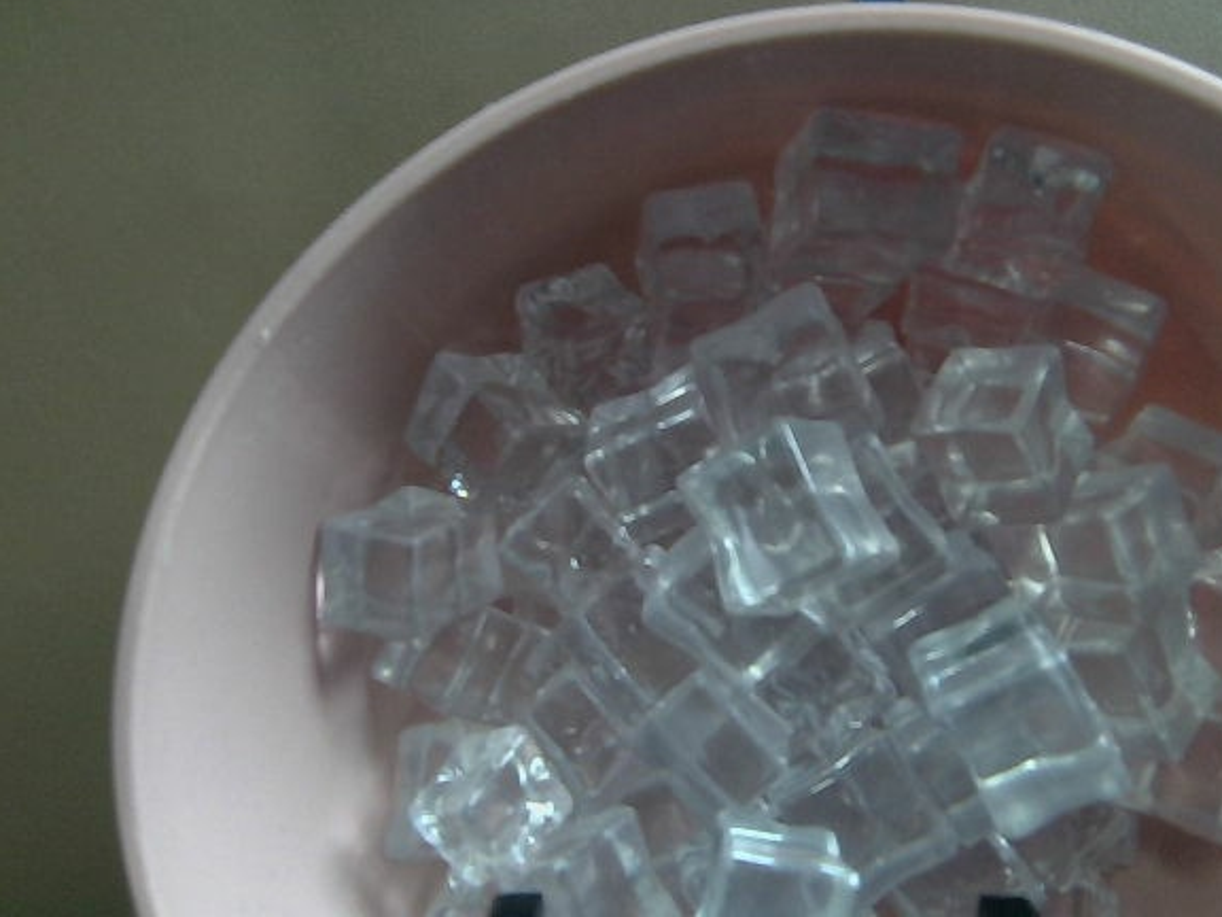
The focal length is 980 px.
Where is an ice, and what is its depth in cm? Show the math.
Pixel: (410, 561)
Edges: (319, 563), (497, 563)
Apparent size = 497 − 319 = 178 px
Actual size ≈ 3.0 cm
Distance = focal length × actual size / apparent size = 980 × 3.0 / 178 = 16.5 cm
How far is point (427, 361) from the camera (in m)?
0.171
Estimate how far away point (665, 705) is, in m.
0.172
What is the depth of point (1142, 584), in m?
0.161
